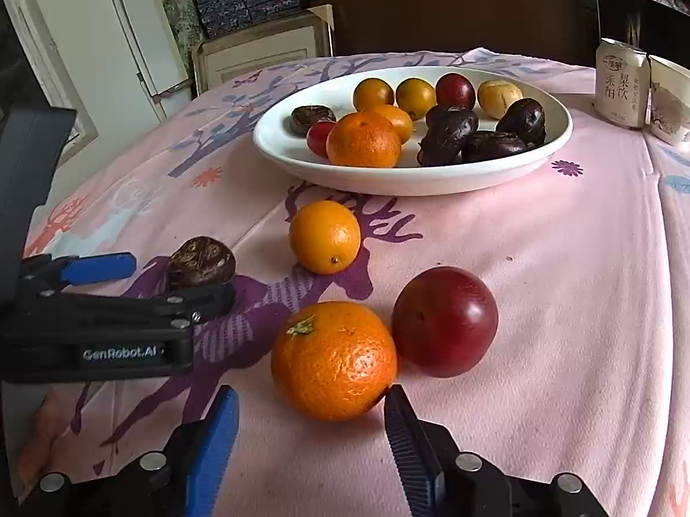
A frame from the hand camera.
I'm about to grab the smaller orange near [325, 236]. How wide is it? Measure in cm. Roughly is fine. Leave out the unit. 4
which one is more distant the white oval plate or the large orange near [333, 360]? white oval plate
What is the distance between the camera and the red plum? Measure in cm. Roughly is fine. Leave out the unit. 11
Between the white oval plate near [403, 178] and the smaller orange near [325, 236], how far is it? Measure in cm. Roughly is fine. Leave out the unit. 5
